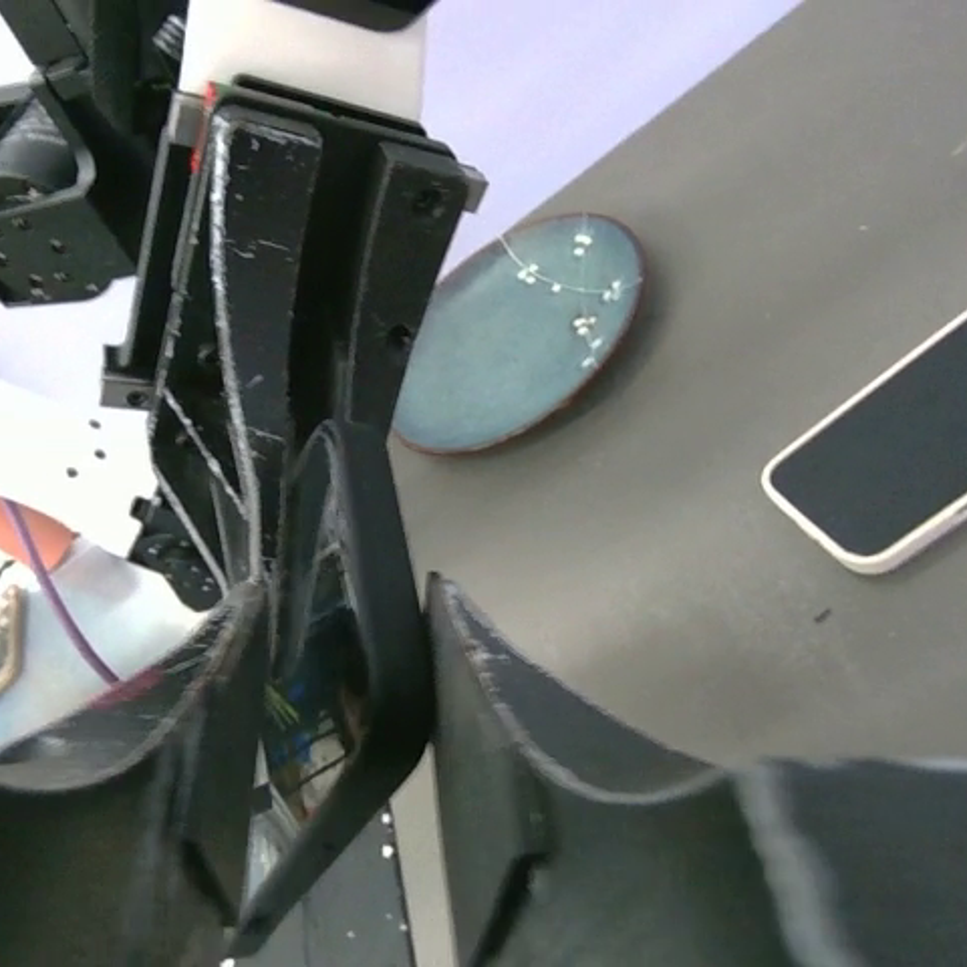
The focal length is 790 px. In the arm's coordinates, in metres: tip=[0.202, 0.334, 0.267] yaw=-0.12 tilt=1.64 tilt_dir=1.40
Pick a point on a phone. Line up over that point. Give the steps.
Phone: at (913, 454)
Spot straight below the gripper: (348, 597)
Error right in the image ≈ 0.128 m
Error up in the image ≈ 0.158 m
Image right, in the arm's axes = (cos(yaw), sin(yaw)) = (cos(-0.12), sin(-0.12)) = (0.993, -0.120)
Image up, in the arm's axes = (-sin(yaw), cos(yaw)) = (0.120, 0.993)
Move = error right * image right + error up * image up = 0.128 * (0.993, -0.120) + 0.158 * (0.120, 0.993) = (0.146, 0.142) m
Target = tip + move = (0.202, 0.334) + (0.146, 0.142) = (0.348, 0.476) m
Distance to move = sqrt(0.146^2 + 0.142^2) = 0.204 m
Lined up already (within 0.02 m)? 0.204 >= 0.02, so no
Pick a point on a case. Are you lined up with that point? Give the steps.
Case: at (365, 607)
Spot straight below the gripper: (348, 597)
Error right in the image ≈ 0.006 m
Error up in the image ≈ -0.007 m
Image right, in the arm's axes = (cos(yaw), sin(yaw)) = (cos(-0.12), sin(-0.12)) = (0.993, -0.120)
Image up, in the arm's axes = (-sin(yaw), cos(yaw)) = (0.120, 0.993)
Move = error right * image right + error up * image up = 0.006 * (0.993, -0.120) + (-0.007) * (0.120, 0.993) = (0.005, -0.008) m
Target = tip + move = (0.202, 0.334) + (0.005, -0.008) = (0.207, 0.326) m
Distance to move = sqrt(0.005^2 + (-0.008)^2) = 0.009 m
Lined up (within 0.02 m)? 0.009 < 0.02, so yes
